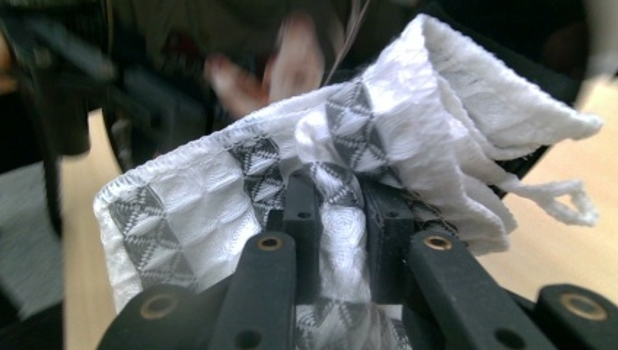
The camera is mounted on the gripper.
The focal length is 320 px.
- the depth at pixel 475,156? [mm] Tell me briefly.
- Along the camera's viewing axis, pixel 475,156 is 81 mm out.
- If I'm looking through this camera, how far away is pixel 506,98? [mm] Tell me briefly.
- The camera is separated from pixel 506,98 by 74 mm.
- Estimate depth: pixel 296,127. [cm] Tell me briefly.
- Pixel 296,127 sits 9.0 cm from the camera.
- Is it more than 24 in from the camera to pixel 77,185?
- no
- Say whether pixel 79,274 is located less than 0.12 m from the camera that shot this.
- no
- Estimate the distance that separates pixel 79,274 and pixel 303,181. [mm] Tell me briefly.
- The distance separating pixel 79,274 and pixel 303,181 is roughly 270 mm.
